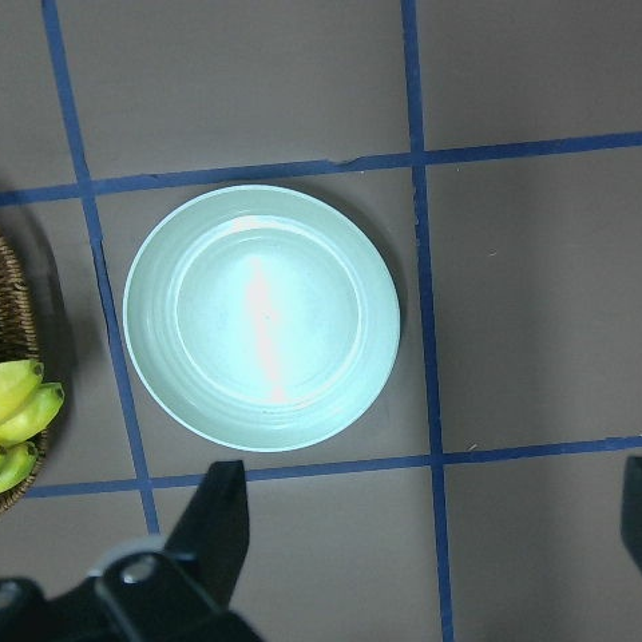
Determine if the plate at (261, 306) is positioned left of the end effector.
Yes.
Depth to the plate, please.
Around 46.4 centimeters.
